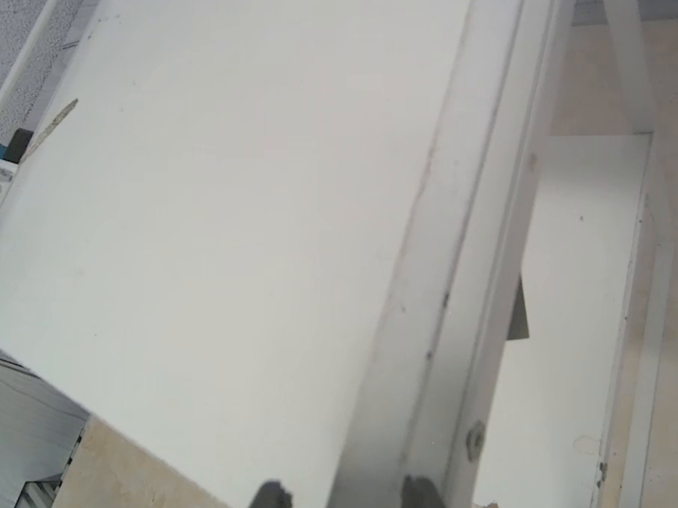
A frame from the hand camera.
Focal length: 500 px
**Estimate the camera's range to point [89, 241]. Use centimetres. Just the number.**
20.6

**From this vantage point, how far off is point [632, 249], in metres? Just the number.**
0.247

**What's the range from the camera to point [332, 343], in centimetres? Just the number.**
12.3

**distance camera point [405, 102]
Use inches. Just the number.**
5.1

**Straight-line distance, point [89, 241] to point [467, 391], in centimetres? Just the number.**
16.8

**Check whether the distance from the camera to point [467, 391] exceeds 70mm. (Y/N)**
Y

